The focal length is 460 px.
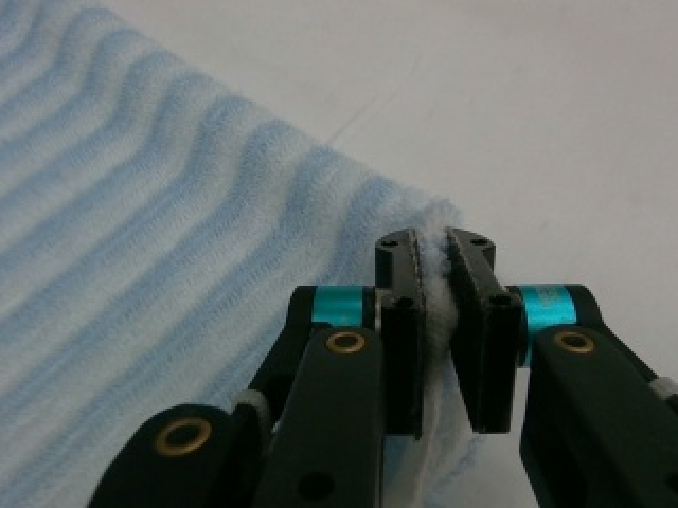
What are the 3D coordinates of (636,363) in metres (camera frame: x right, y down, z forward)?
(0.045, 0.017, 0.065)

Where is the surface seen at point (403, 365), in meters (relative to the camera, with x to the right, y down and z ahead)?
(0.011, 0.019, 0.076)

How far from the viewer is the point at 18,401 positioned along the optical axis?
125 mm

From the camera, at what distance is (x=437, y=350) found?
9.1 cm

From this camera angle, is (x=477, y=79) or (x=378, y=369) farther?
(x=477, y=79)

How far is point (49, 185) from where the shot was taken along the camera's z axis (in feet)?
0.523

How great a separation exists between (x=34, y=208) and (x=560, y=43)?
0.193 m

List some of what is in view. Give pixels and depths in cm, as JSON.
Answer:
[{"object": "ribbed cloth", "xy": [115, 242], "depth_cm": 14.5}]

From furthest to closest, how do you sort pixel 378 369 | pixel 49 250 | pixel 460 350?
pixel 49 250
pixel 460 350
pixel 378 369

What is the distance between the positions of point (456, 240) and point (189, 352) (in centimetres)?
7.6

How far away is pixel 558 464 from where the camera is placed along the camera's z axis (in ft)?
0.202

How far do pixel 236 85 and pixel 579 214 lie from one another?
0.128 m

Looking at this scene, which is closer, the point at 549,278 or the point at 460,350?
the point at 460,350

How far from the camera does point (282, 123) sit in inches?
6.08

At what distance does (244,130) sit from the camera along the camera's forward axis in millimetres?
150

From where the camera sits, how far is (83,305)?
13.6cm

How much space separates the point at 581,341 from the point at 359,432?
0.038 metres

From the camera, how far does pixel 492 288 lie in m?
0.077
